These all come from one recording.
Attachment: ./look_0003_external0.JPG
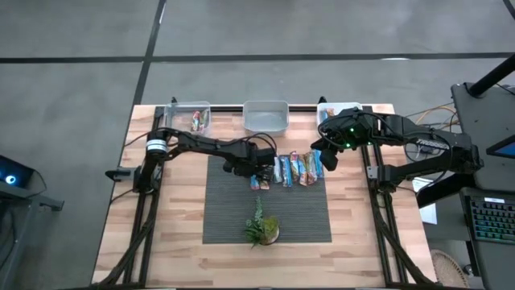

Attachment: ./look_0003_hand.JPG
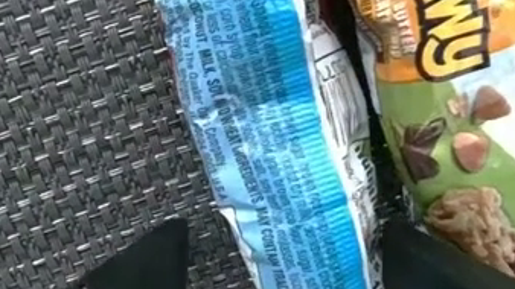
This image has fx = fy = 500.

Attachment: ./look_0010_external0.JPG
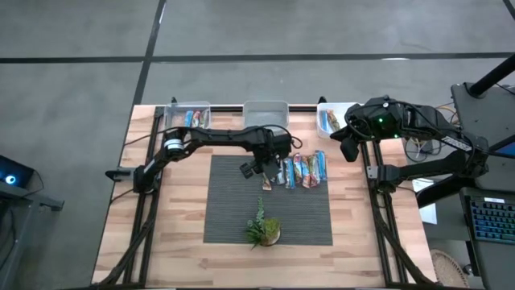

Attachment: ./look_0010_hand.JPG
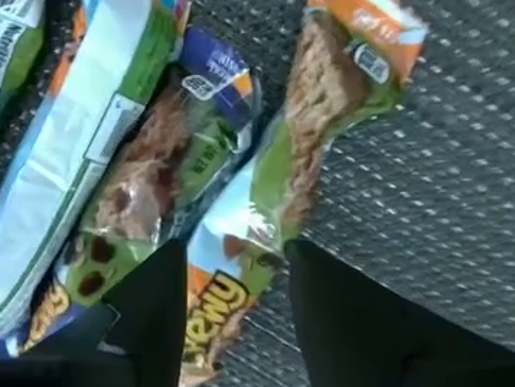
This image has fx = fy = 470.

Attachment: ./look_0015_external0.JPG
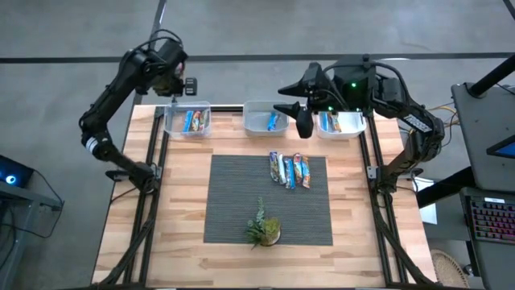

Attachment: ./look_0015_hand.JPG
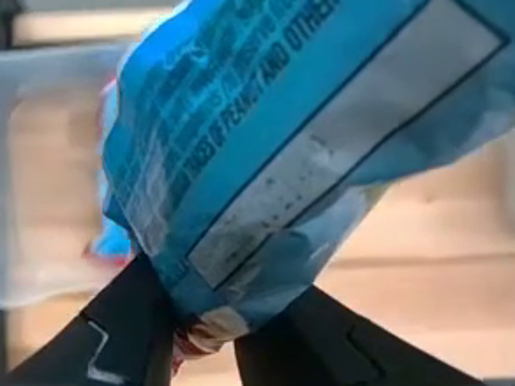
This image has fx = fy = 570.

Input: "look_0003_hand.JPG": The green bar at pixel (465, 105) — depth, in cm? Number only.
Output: 8.9
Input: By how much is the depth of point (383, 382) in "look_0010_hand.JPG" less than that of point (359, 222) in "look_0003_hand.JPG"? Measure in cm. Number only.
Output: 2.6
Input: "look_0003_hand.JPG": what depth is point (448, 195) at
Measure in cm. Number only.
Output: 9.4
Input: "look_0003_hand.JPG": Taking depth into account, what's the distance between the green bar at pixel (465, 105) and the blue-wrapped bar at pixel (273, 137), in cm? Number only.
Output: 3.5
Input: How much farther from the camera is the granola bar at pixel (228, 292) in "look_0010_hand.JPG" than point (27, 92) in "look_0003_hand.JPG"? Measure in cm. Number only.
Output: 3.6
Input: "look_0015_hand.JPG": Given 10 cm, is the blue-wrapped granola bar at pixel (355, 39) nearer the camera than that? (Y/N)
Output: Y
